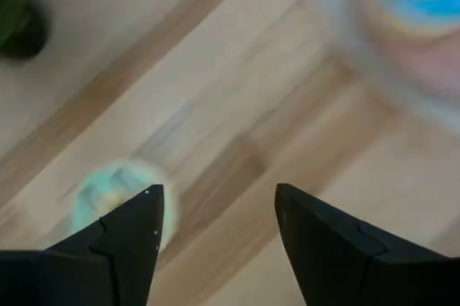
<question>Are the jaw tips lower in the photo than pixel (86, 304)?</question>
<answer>No.</answer>
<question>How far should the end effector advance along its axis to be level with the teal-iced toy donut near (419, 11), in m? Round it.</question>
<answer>That'd be 0.13 m.</answer>
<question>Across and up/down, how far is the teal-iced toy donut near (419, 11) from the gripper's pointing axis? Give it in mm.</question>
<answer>It's 152 mm right and 78 mm up in the gripper's frame.</answer>
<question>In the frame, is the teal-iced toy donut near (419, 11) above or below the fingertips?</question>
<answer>The teal-iced toy donut near (419, 11) appears above the fingertips in the frame.</answer>
